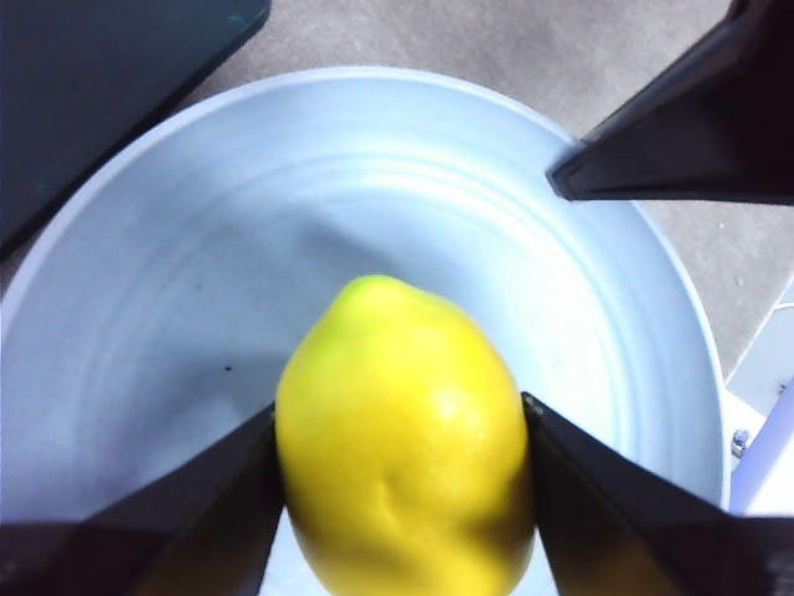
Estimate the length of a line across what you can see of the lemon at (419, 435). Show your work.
Physical size ≈ 4.9 cm
Edge pixels: (277, 446), (526, 428)
Size in pixels = √((526 - 277)² + (446 - 428)²) = 250 px
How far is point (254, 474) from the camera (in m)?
0.102
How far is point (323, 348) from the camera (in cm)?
11.2
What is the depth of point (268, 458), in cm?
10.8
